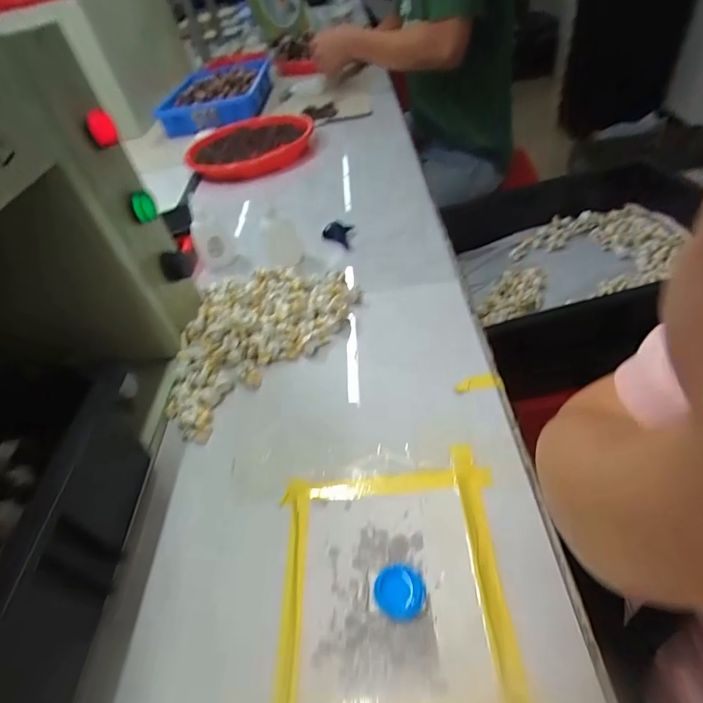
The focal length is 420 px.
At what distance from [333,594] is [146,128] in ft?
4.014

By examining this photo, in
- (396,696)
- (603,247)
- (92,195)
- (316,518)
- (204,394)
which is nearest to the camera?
(396,696)

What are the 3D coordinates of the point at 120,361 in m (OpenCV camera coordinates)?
(-0.216, 0.009, 0.397)

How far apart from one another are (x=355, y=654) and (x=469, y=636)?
64 millimetres

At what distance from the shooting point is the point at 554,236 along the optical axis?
726 mm

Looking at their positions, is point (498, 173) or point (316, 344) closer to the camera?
point (316, 344)

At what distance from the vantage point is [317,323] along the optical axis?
43.5 centimetres

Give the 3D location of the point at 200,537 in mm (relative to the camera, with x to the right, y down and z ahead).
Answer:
(-110, 135, 307)

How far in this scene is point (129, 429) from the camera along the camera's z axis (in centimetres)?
40.1

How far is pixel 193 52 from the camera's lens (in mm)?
1584

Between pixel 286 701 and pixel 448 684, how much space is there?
3.42 inches

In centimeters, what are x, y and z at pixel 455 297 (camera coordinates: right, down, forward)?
(11.2, -5.8, 45.7)

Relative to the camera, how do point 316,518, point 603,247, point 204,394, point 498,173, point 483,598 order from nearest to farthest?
1. point 483,598
2. point 316,518
3. point 204,394
4. point 603,247
5. point 498,173

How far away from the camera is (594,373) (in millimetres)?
591

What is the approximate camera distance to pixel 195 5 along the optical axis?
162.2 cm

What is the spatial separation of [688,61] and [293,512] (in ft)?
8.845

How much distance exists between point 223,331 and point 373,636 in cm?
29.3

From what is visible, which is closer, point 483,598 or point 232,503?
point 483,598

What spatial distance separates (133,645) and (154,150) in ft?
3.974

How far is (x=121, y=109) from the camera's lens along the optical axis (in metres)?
1.033

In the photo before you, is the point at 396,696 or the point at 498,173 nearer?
the point at 396,696

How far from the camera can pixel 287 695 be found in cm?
23.0

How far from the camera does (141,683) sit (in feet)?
0.838
